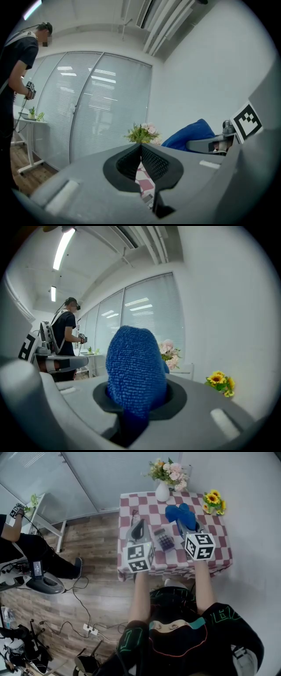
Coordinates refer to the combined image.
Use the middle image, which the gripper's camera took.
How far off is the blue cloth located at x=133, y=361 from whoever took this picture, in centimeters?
Approximately 5.8 centimeters
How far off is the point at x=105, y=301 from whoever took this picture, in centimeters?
Approximately 160.7 centimeters
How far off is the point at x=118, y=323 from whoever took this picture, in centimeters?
Approximately 127.4 centimeters
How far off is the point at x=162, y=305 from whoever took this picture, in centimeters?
Approximately 91.6 centimeters
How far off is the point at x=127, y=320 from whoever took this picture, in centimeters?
Approximately 118.8 centimeters
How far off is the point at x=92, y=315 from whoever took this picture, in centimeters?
Approximately 189.1 centimeters
